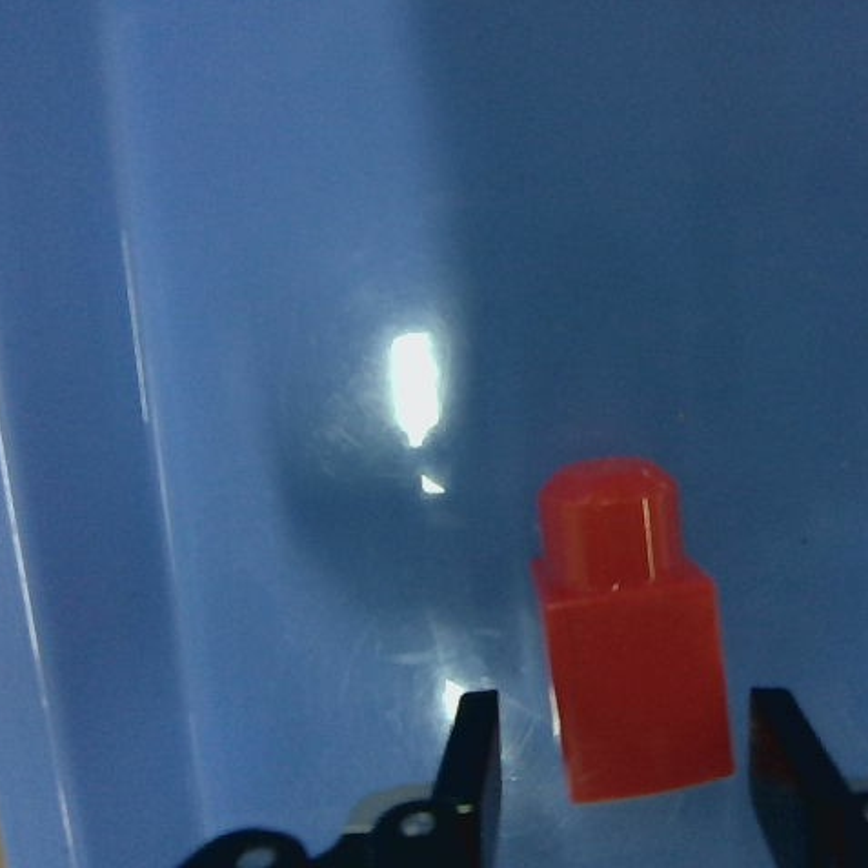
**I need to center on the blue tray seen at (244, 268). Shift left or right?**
Left.

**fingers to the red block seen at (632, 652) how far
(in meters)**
0.017 meters.

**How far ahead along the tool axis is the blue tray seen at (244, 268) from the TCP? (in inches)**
0.8 inches.

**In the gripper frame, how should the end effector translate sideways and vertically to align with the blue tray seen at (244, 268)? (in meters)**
Left by 0.076 meters, up by 0.090 meters.

